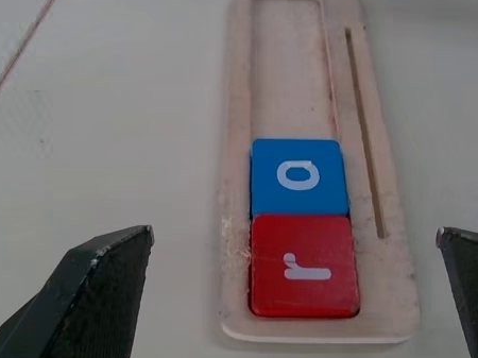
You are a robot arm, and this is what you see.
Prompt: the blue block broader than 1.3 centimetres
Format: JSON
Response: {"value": true}

